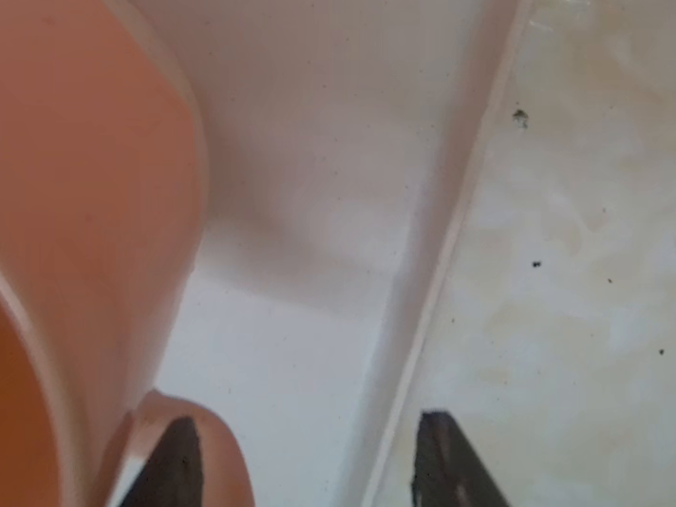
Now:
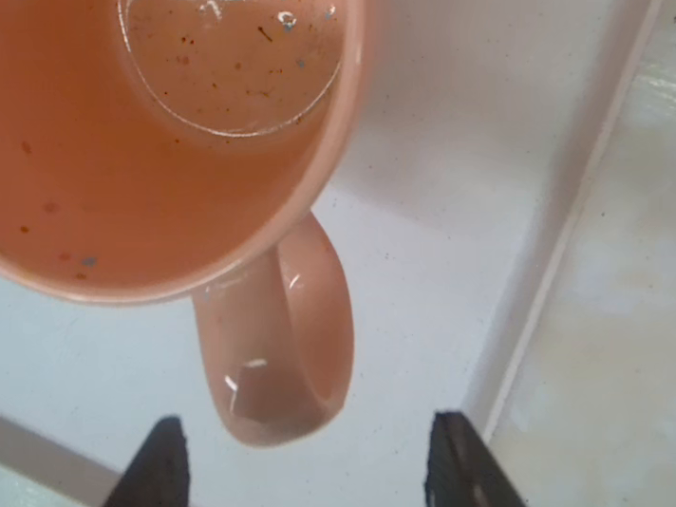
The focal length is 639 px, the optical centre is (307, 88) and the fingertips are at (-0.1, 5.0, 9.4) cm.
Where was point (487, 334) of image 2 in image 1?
[344, 455]
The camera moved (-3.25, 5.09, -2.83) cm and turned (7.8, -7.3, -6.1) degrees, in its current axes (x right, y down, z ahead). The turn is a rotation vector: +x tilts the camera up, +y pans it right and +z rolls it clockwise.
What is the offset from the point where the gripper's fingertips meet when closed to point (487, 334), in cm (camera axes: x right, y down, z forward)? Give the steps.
In image 1: (344, 455)
Lens distortion: small
Without the rotation = (344, 455) rotated by (-7.8, 7.3, 6.1) degrees = (385, 594)
Disparity in y = 594 - 334 = 260 px
Pixels from centre = 594 - 88 = 506 px
Depth = (focal length × move down - pixels from centre × move ahead) / disparity = (639 × 5.09 - 506 × (-2.83)) / 260 = (3252.51 - (-1431.98)) / 260 = 4684.49 / 260 = 18.0 cm
Right of the camera ≈ 5.1 cm
Down from the camera ≈ 6.5 cm
From the fingertips = (right, down, depth) - fingertips = (5.1, 6.5, 18.0) - (-0.1, 5.0, 9.4) = (5.2, 1.5, 8.6) cm
Between the fingers? no
